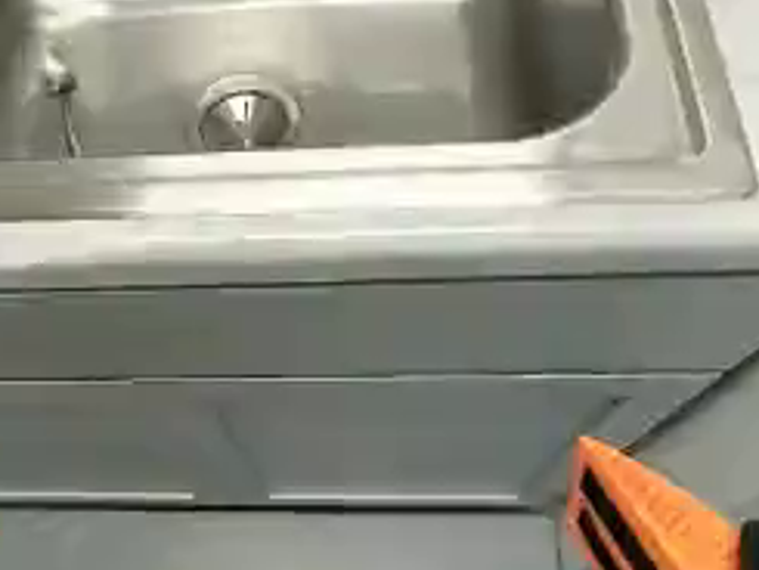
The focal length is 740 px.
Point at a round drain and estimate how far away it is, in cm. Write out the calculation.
Position in the image: (240, 109)
Endpoints: (199, 114), (298, 114)
Size in pixels = 298 - 199 = 99 px
Real size: about 9.7 cm
Distance = focal length * real size / size in pixels = 740 * 9.7 / 99 = 72.5 cm
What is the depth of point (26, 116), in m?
0.732
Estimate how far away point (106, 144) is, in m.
0.720
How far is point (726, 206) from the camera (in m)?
0.379
